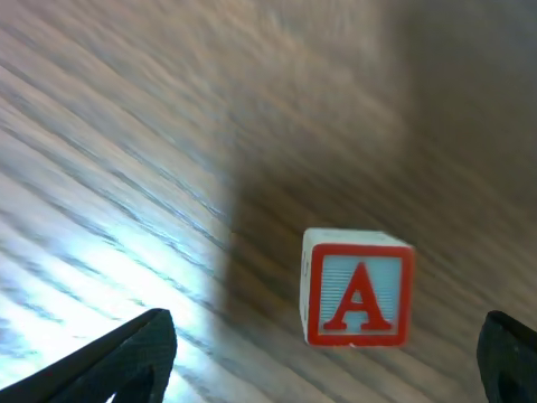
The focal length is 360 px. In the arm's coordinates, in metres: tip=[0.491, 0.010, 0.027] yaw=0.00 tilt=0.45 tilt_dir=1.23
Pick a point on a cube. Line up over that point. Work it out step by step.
Cube: pixel (357, 302)
Spot straight below the gripper: (317, 323)
Gap right in the picture ~ 0.011 m
Gap up in the picture ~ 0.006 m
Picture right, in the arm's axes = (cos(yaw), sin(yaw)) = (cos(0.00), sin(0.00)) = (1.000, 0.000)
Picture up, in the arm's axes = (-sin(yaw), cos(yaw)) = (0.000, 1.000)
Move = gap right * picture right + gap up * picture up = 0.011 * (1.000, 0.000) + 0.006 * (0.000, 1.000) = (0.011, 0.006) m
Target = tip + move = (0.491, 0.010) + (0.011, 0.006) = (0.502, 0.016) m
Length of the move = sqrt(0.011**2 + 0.006**2) = 0.013 m
Lined up before moving (within 0.02 m)? 0.013 < 0.02, so yes
